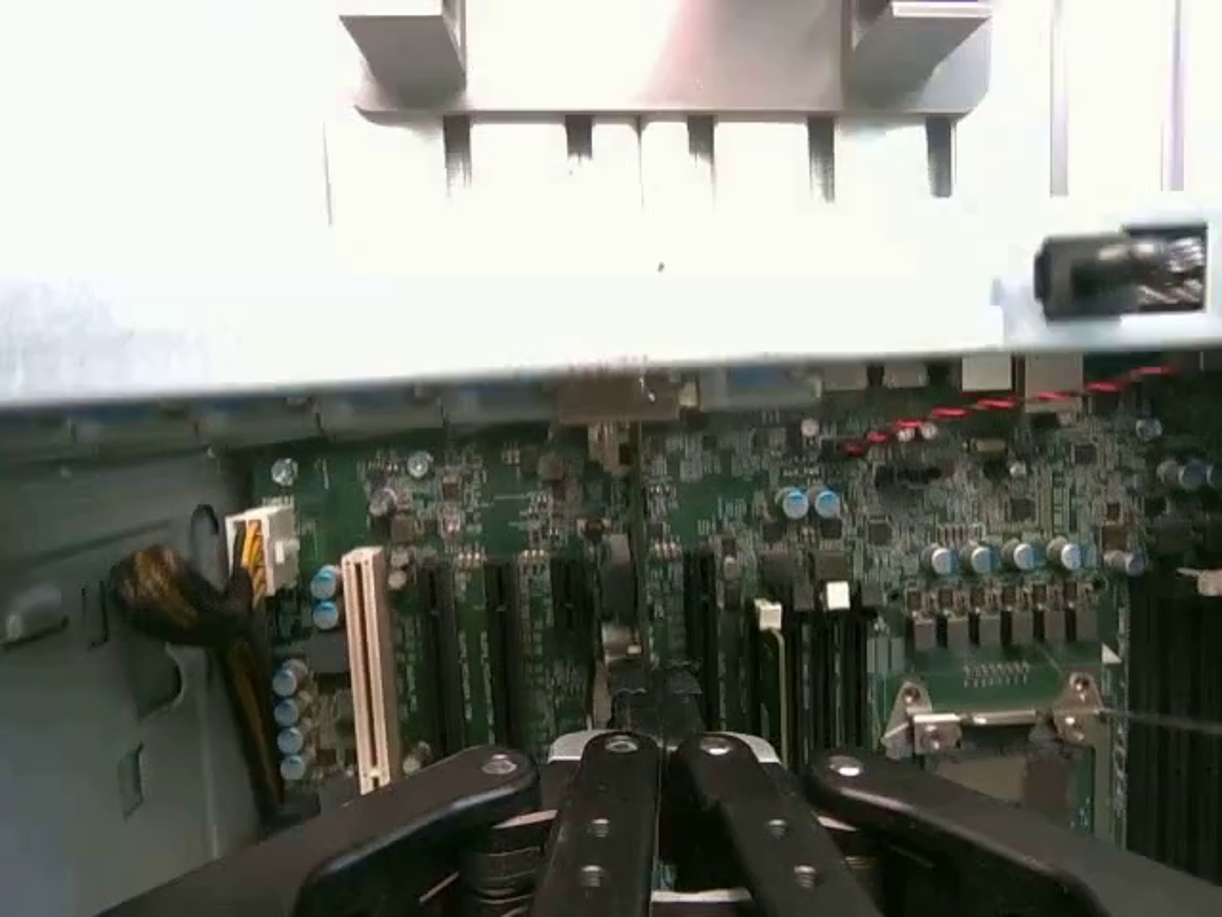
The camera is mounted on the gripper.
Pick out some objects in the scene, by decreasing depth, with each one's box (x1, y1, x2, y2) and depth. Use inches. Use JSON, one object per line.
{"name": "black memory slot", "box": [1163, 602, 1197, 869], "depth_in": 9.6}
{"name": "green computer motherboard", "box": [252, 361, 1214, 842], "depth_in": 9.4}
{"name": "black memory slot", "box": [838, 609, 869, 747], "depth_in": 9.2}
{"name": "blue capacitor", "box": [1104, 550, 1148, 577], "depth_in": 9.1}
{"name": "blue capacitor", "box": [279, 753, 313, 781], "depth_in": 9.1}
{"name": "blue capacitor", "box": [1046, 537, 1085, 571], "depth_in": 9.1}
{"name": "black memory slot", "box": [485, 562, 529, 751], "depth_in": 9.0}
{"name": "blue capacitor", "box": [808, 487, 842, 520], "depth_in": 9.0}
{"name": "blue capacitor", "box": [271, 659, 309, 697], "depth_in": 9.0}
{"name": "blue capacitor", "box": [775, 487, 810, 522], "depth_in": 9.0}
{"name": "blue capacitor", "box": [311, 600, 342, 630], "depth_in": 8.9}
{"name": "black memory slot", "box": [684, 548, 724, 730], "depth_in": 8.9}
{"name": "blue capacitor", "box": [309, 565, 342, 602], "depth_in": 8.9}
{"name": "black memory slot", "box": [420, 558, 466, 757], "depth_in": 8.9}
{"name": "white expansion slot", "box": [342, 546, 403, 793], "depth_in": 8.7}
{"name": "silver metal bracket", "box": [340, 0, 991, 115], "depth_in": 8.7}
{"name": "white power connector", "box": [225, 506, 300, 596], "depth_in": 8.5}
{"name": "black cable bundle", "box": [107, 527, 283, 823], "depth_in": 6.5}

